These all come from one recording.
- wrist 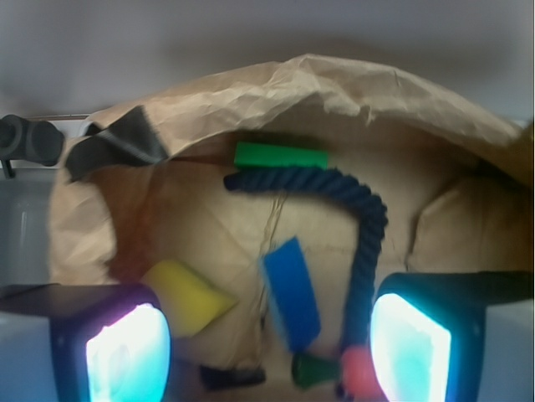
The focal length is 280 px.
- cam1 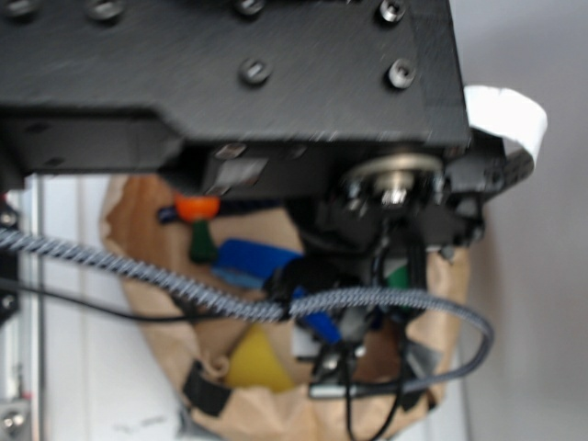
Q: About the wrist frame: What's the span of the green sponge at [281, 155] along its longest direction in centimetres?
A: Approx. 6.0cm
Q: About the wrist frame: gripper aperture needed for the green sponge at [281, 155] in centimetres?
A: Approx. 1.4cm
